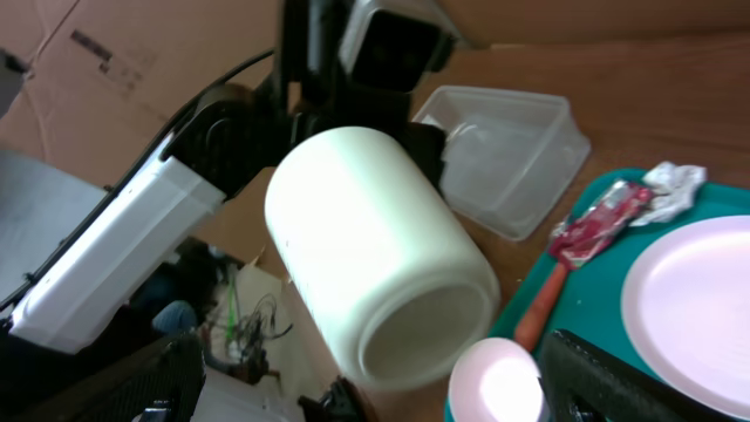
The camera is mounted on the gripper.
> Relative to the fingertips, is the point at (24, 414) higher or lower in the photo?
lower
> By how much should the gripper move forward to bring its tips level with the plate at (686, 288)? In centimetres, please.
25.0 centimetres
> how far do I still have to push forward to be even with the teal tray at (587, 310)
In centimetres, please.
29.1 centimetres
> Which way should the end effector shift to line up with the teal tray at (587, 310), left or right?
right
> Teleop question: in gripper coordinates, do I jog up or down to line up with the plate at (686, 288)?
down
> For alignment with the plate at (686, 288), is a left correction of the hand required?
no
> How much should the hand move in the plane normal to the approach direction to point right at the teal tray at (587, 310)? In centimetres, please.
right: 25.6 centimetres, down: 22.6 centimetres
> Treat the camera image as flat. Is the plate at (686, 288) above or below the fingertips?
above
